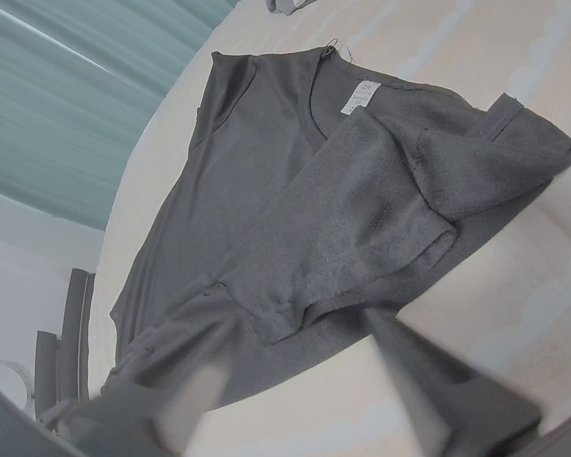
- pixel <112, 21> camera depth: 0.841 m
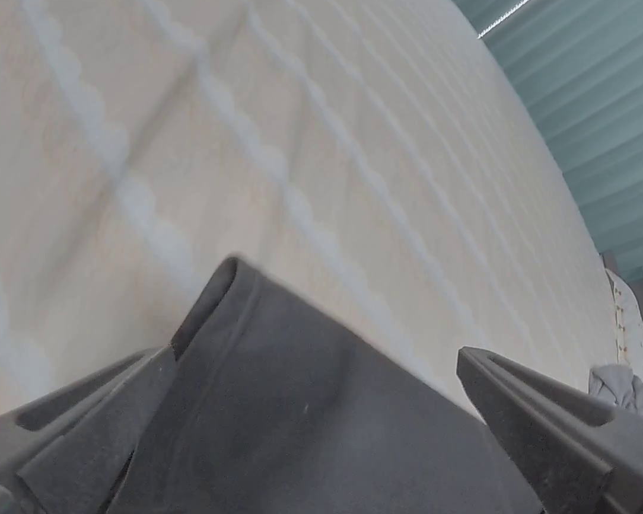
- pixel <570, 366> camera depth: 0.458 m
